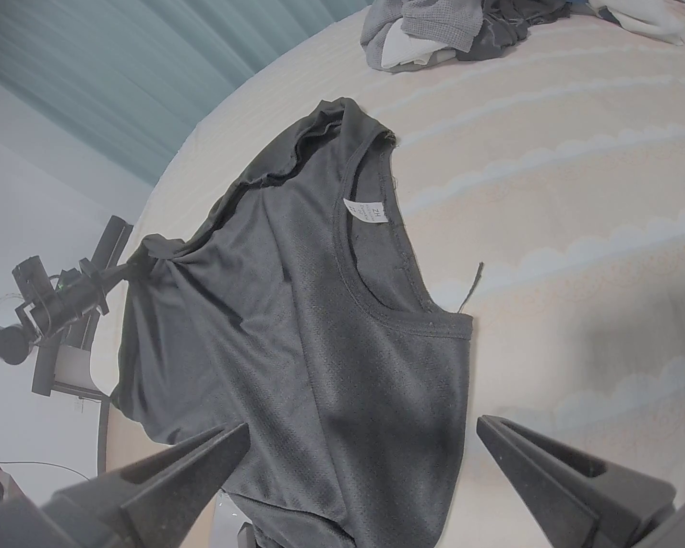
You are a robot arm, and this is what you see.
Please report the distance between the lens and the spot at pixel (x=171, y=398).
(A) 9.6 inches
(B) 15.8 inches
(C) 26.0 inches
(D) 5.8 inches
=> (A) 9.6 inches
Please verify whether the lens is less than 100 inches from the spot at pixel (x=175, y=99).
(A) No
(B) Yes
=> (B) Yes
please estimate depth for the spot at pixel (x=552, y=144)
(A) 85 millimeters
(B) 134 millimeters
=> (B) 134 millimeters
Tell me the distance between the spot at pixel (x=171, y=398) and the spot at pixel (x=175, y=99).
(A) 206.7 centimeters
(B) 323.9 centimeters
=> (A) 206.7 centimeters
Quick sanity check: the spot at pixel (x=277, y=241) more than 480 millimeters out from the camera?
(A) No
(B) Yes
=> (A) No
